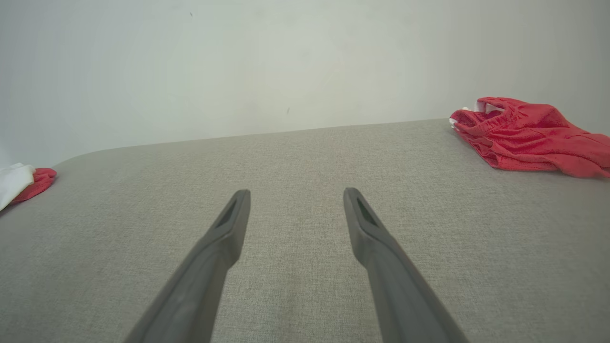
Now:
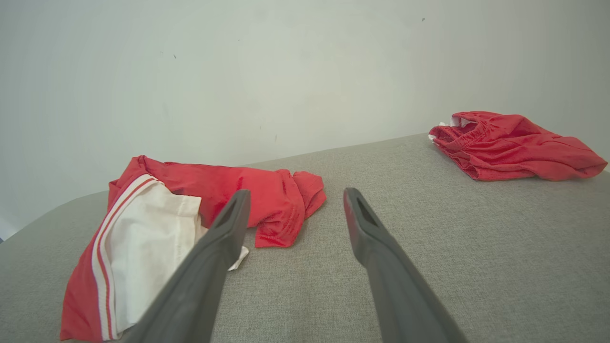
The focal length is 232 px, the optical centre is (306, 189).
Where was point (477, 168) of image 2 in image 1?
[498, 156]
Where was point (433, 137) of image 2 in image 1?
[454, 121]
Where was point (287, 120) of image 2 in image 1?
[302, 92]
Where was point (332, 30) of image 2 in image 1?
out of view
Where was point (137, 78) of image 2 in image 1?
[151, 34]
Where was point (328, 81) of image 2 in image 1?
[348, 54]
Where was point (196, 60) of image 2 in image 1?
[213, 20]
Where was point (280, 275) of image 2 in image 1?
[283, 241]
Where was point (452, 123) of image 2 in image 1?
[477, 108]
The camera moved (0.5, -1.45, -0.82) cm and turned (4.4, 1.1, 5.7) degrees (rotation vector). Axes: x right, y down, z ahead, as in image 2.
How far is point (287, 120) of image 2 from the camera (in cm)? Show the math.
In image 1: (302, 92)
Lens distortion: small
Corrected for the turn = (302, 92) rotated by (-4.4, -1.1, -5.7) degrees = (289, 113)
Shift in y = 113 - 120 = -7 px, too small to triangulate
Estimated depth ≈ 61.9 cm
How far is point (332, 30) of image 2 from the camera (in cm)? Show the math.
In image 1: out of view, so can't triangulate
Estimated depth ≈ 51.6 cm
